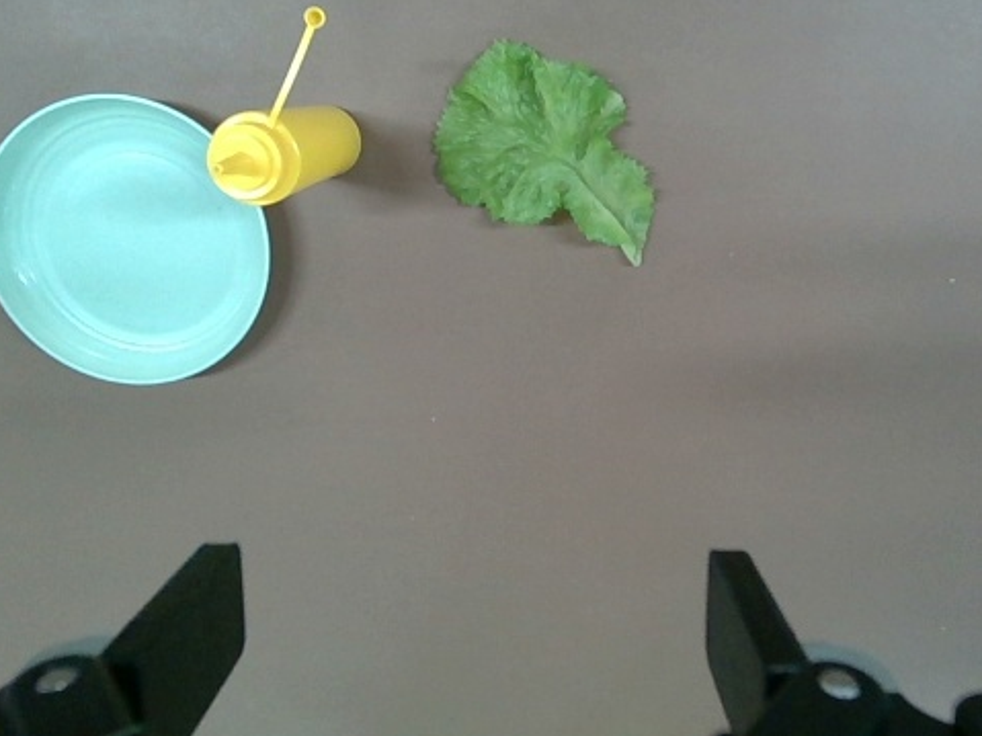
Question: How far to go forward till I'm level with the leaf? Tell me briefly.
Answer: 378 mm more.

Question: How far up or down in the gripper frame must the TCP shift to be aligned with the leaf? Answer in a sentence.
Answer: It's 107 mm up.

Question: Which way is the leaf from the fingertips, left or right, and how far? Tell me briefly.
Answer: Around 6 mm right.

